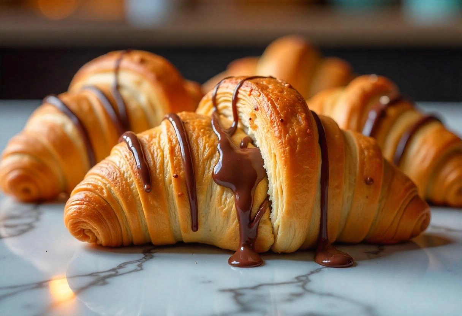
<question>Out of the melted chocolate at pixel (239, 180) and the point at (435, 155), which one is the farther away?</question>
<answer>point at (435, 155)</answer>
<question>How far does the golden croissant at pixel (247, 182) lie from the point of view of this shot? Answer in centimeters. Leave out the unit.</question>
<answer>36.6</answer>
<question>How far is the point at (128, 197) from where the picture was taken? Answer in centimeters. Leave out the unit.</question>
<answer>37.1</answer>
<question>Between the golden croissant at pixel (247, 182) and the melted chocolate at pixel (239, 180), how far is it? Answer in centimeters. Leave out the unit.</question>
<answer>0.3</answer>
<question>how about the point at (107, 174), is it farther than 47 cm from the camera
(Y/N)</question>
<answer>N</answer>
